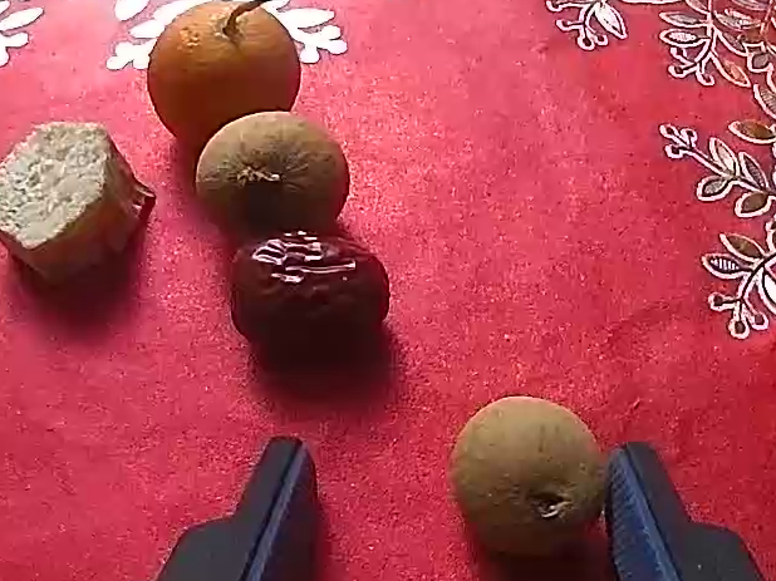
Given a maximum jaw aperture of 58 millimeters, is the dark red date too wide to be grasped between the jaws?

no

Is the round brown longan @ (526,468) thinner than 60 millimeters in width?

yes

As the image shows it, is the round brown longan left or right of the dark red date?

right

